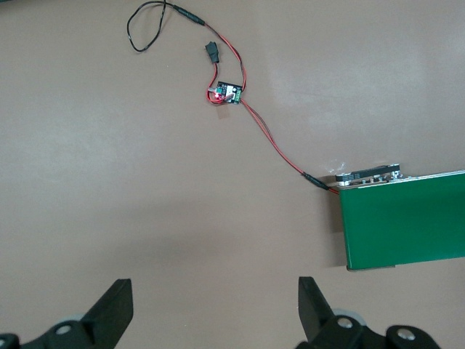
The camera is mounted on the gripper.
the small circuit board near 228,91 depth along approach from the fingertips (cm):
39.8
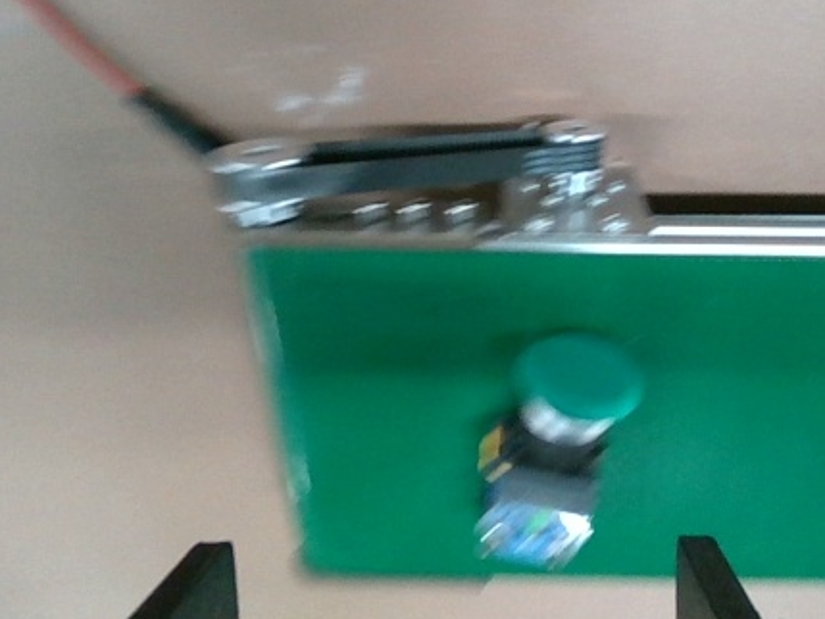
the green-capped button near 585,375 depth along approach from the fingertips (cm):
9.2
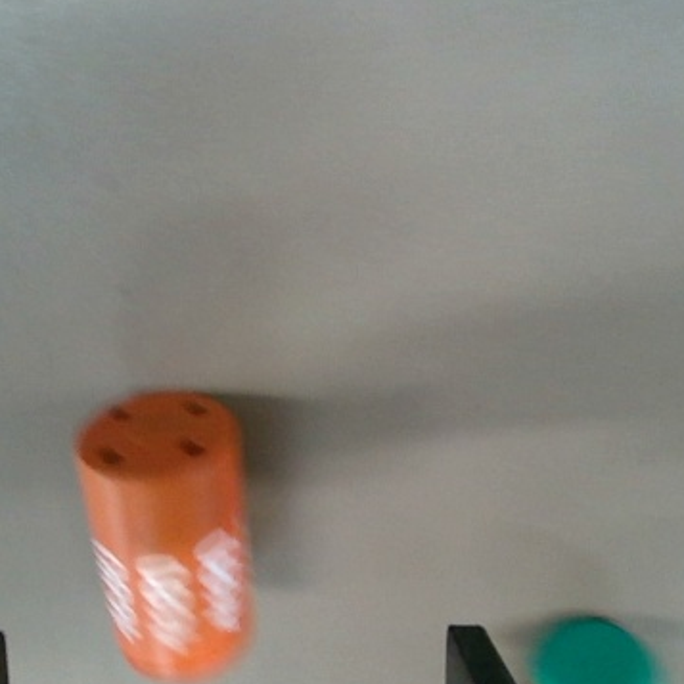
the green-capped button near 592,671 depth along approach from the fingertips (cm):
7.2
